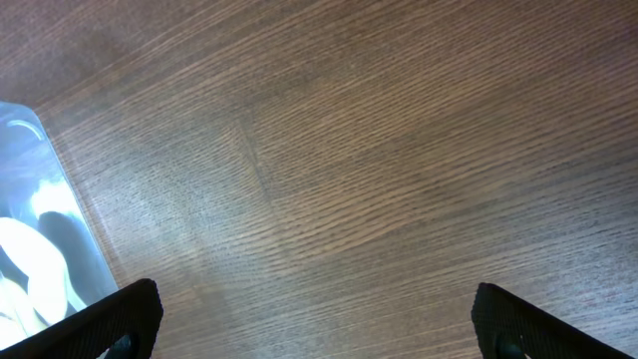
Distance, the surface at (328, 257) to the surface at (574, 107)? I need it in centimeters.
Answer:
Just about 15.8 centimeters.
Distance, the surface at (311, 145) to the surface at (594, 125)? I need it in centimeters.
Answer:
Just about 15.2 centimeters.
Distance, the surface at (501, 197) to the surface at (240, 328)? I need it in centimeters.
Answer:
Just about 18.2 centimeters.
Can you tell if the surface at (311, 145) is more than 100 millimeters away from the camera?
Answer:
yes
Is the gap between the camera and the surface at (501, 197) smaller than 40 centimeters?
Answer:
yes
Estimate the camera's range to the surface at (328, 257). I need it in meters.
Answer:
Somewhere near 0.201 meters.
